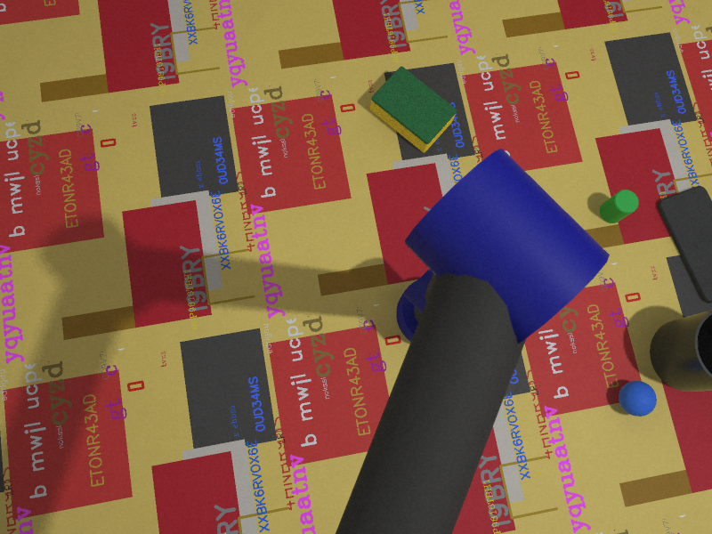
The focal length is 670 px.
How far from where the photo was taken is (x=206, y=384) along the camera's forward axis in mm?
821

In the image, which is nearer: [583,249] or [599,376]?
[583,249]

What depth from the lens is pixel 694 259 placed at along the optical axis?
34.69 inches

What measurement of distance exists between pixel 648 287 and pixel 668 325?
0.058 metres

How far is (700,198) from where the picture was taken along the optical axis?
0.900 m

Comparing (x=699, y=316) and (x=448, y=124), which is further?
(x=448, y=124)

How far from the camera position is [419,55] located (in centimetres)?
93.3

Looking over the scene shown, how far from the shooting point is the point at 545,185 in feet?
2.956

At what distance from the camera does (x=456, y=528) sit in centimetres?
80.0

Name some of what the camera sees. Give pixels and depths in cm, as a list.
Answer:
- phone (691, 233): 88.9 cm
- sponge (412, 109): 87.7 cm
- ball (637, 398): 80.5 cm
- cylinder (618, 206): 84.9 cm

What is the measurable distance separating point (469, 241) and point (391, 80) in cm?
62.9

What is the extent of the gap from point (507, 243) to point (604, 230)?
2.141 feet

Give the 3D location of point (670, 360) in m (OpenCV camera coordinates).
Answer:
(0.378, 0.113, 0.810)

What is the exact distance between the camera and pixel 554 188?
90.1 centimetres

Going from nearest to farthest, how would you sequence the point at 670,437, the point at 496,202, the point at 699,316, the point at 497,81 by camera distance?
the point at 496,202, the point at 699,316, the point at 670,437, the point at 497,81

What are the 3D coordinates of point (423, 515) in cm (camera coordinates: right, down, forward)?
(2.9, 10.9, 29.4)

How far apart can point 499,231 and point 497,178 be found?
0.082 ft

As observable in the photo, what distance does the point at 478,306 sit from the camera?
0.987 ft
